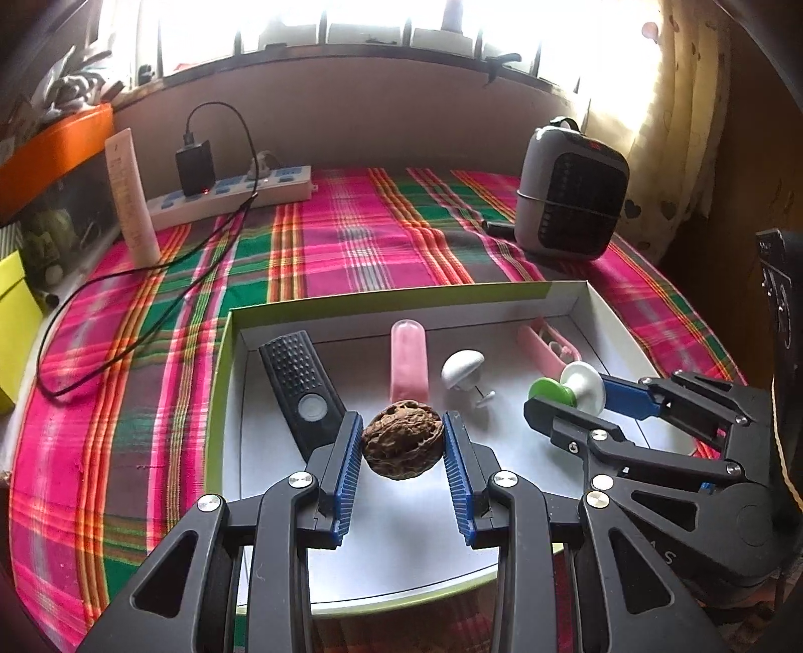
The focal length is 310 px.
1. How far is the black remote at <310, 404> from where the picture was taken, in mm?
130 mm or so.
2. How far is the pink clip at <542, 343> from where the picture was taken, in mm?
176 mm or so.
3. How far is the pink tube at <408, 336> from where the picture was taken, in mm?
157 mm or so.
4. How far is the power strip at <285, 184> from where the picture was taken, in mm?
307 mm or so.
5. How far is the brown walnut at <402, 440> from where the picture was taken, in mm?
102 mm or so.
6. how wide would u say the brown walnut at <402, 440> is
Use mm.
Best guess: 31 mm.
